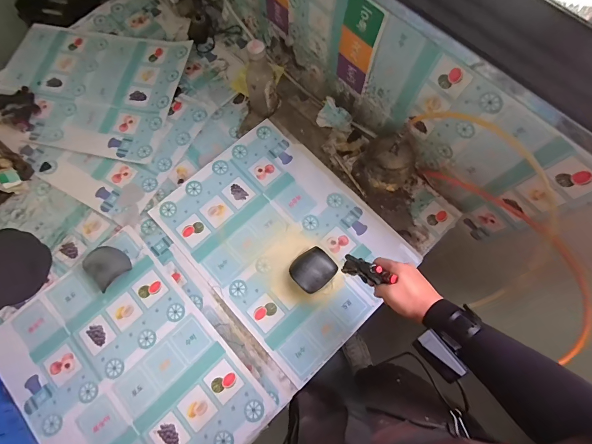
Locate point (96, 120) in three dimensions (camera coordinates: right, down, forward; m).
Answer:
(-0.555, -0.282, 0.892)

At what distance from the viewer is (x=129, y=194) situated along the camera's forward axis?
32.31 inches

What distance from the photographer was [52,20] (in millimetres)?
1284

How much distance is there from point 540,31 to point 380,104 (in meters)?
0.360

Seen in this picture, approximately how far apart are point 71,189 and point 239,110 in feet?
1.594

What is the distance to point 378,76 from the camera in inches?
27.81

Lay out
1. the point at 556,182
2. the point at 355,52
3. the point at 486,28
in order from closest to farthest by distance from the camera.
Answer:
the point at 486,28
the point at 556,182
the point at 355,52

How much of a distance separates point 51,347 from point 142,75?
29.13 inches

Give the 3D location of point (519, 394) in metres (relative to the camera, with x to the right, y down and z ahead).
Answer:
(0.285, 0.221, 0.409)

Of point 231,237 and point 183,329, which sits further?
point 231,237

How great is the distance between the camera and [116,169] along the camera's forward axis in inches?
33.31

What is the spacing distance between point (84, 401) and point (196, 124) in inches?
27.38

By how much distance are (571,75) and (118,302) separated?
0.915 metres

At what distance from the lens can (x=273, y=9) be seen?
2.766 ft

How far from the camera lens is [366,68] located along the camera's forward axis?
0.713 meters

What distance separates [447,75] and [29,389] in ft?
3.435

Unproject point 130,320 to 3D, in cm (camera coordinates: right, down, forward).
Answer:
(-37.1, 22.0, 71.7)

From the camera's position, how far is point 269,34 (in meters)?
0.922

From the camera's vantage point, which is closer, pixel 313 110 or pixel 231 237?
pixel 231 237

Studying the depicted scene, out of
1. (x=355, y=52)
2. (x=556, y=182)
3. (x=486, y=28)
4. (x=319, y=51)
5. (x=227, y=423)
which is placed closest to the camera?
(x=486, y=28)

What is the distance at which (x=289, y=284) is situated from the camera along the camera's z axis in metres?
0.739

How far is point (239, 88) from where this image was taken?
90.7 cm

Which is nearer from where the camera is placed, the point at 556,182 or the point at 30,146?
the point at 556,182
